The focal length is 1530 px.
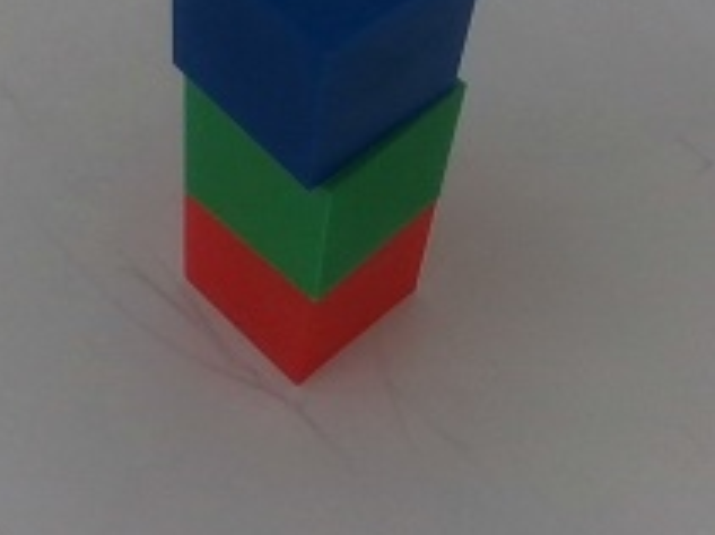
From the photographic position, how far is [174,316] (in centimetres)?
44.6

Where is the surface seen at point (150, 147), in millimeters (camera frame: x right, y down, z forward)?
(-64, -37, 474)

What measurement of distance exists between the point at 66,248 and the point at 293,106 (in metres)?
0.141

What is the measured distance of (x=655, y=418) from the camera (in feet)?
1.472

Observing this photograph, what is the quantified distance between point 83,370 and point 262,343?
5.1 centimetres

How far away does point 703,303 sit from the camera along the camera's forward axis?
1.544 feet

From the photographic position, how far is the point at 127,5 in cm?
50.1

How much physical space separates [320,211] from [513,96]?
0.510 ft

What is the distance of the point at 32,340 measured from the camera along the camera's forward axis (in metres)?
0.437

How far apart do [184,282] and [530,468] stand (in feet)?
0.375

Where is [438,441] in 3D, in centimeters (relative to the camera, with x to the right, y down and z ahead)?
(2.3, 4.9, 43.5)

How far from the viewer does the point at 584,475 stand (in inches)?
17.16

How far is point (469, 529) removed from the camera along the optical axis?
0.423 meters

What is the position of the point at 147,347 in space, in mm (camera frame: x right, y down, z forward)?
(-60, 23, 440)

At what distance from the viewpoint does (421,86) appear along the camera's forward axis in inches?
13.97

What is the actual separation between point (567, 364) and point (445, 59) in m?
0.133

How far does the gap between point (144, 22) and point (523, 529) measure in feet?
0.672

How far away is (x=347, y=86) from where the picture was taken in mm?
327
